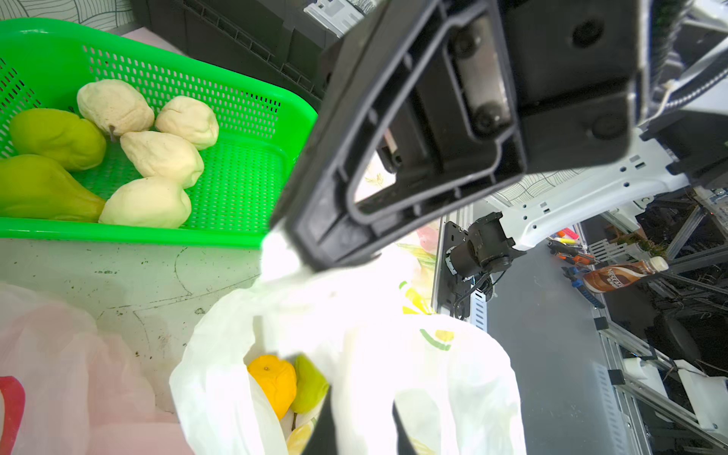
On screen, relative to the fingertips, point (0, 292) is higher.
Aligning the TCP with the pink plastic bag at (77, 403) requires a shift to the left.
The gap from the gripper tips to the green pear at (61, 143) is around 402 mm.
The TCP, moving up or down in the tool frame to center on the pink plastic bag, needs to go 117 mm down.
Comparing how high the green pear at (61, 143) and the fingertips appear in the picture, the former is higher.
